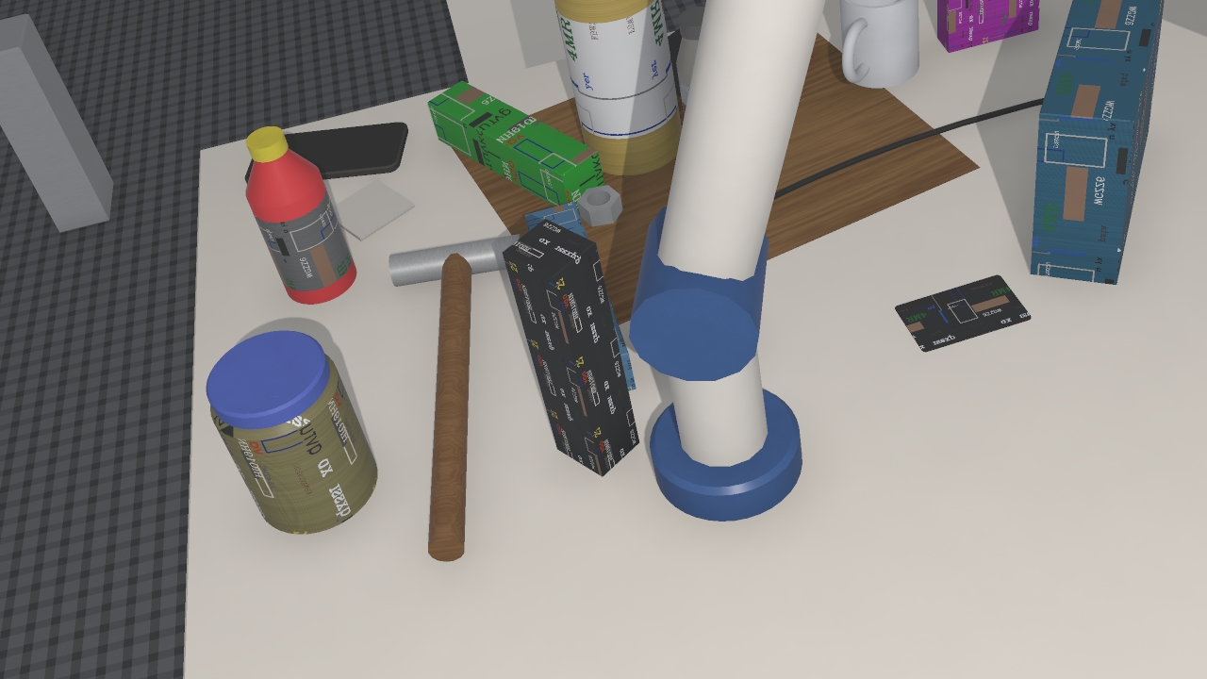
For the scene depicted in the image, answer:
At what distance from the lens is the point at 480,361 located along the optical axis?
110.8 centimetres

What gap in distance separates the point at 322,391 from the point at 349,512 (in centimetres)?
10.4

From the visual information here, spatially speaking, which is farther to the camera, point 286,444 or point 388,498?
point 388,498

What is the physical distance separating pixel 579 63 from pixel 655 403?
1.034 feet

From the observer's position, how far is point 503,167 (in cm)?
126.6

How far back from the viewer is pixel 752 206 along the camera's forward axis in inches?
31.18

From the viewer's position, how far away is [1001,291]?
1.068 metres

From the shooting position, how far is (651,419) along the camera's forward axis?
3.393ft

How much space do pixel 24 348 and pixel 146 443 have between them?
1.292ft

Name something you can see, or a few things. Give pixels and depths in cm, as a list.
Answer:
- card [962, 313]: 105.8 cm
- bottle [297, 220]: 113.3 cm

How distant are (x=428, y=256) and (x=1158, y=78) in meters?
0.646

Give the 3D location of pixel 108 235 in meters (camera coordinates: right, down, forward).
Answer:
(-0.933, -0.196, 2.674)

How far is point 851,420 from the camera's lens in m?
1.002

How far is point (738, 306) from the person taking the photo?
82.2cm

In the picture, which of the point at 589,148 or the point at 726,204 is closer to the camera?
the point at 726,204

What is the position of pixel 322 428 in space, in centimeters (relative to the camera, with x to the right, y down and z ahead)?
(-18.8, 6.0, 94.9)

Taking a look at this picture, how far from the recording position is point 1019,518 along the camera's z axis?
0.917 m
